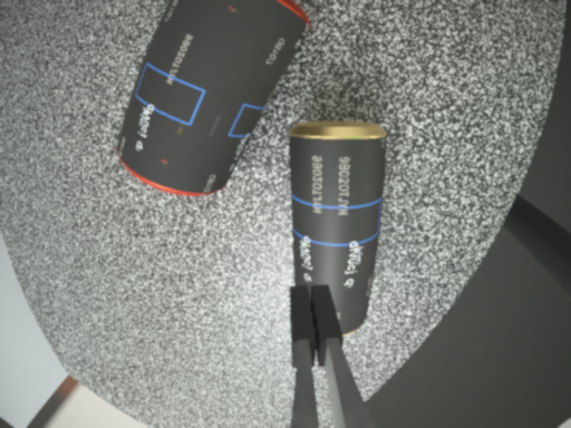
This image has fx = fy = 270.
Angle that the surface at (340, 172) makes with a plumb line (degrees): 85
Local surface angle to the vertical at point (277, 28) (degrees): 35
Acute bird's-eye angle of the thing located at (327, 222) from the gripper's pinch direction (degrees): 89
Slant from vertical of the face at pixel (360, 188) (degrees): 63
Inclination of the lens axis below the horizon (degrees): 64
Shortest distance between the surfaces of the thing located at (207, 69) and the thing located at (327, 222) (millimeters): 17
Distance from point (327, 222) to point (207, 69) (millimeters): 90
